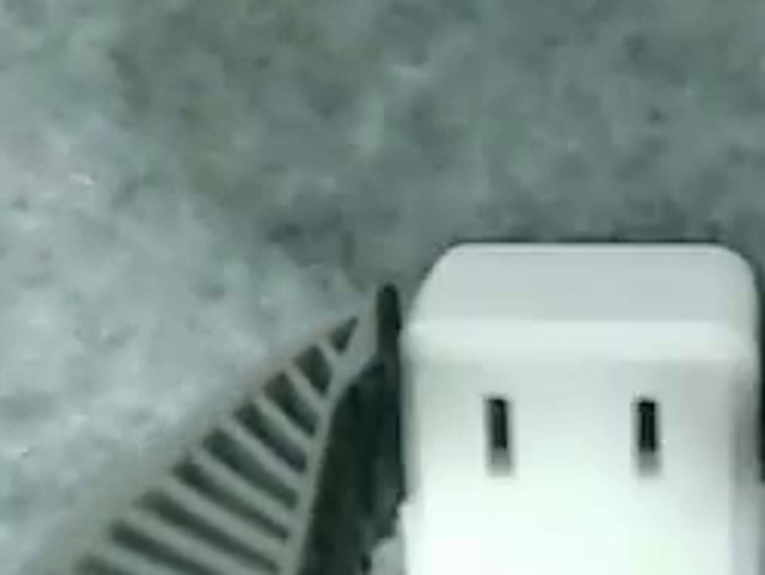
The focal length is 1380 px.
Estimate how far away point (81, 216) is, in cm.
13.2
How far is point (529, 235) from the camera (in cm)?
12.8
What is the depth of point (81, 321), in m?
0.134
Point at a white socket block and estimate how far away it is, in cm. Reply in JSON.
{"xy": [576, 373], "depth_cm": 11.2}
